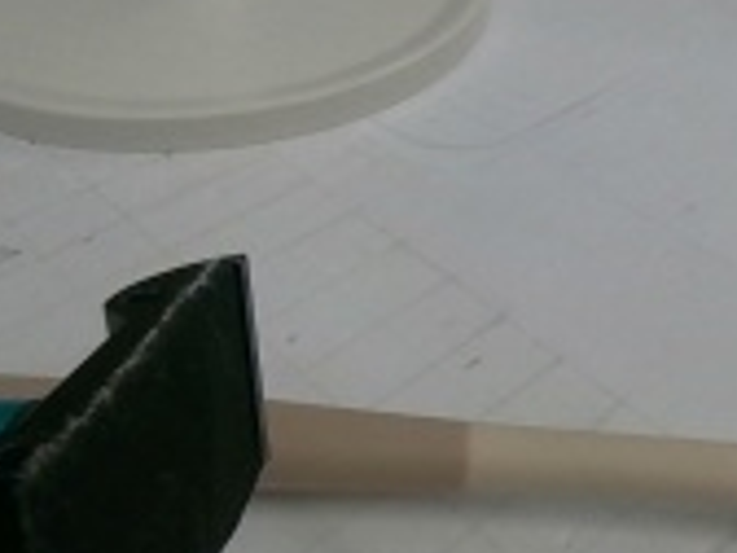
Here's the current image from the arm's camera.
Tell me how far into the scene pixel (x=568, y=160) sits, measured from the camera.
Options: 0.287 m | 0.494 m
0.287 m
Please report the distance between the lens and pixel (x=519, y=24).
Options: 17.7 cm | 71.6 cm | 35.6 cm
35.6 cm
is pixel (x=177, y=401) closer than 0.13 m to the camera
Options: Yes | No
Yes
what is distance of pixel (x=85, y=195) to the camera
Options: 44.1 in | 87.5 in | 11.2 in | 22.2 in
11.2 in
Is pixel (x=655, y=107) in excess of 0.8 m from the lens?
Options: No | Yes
No
